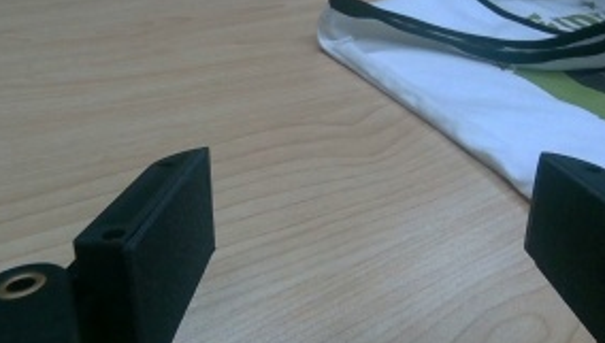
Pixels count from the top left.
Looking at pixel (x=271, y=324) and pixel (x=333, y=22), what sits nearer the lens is pixel (x=271, y=324).
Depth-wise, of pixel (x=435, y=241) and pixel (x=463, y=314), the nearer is pixel (x=463, y=314).
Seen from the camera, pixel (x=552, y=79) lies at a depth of twenty-six centimetres.
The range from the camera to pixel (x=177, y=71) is twenty-six centimetres.
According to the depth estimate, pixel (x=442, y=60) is twenty-seven centimetres from the camera.
